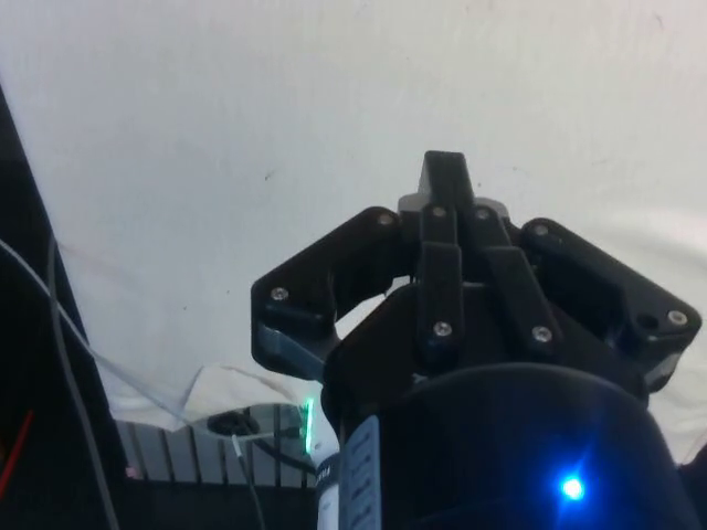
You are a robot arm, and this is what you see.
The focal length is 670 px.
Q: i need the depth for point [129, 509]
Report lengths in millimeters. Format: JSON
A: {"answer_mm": 1025}
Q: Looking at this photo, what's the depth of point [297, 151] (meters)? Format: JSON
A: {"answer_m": 0.615}
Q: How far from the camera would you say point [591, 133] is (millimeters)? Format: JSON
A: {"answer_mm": 598}
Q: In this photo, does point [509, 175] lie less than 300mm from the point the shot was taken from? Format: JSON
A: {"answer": false}
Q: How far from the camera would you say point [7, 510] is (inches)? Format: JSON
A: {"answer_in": 42.0}
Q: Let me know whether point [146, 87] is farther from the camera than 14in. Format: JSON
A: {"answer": true}
